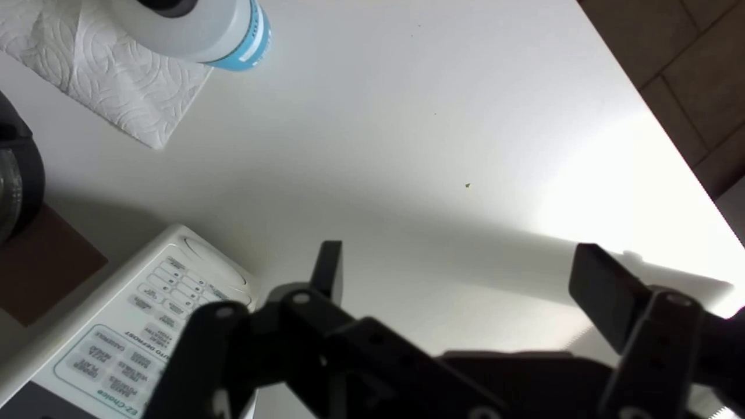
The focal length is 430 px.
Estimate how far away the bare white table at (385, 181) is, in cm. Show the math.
Real span: about 64.9 cm
Opposite edges: (47, 181), (697, 181)
Span in pixels = 697 - 47 = 650 px
Distance from the camera = focal length * real span / span in pixels = 430 * 64.9 / 650 = 42.9 cm
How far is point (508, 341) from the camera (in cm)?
49.1
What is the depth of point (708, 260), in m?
0.491
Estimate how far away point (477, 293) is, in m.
0.470
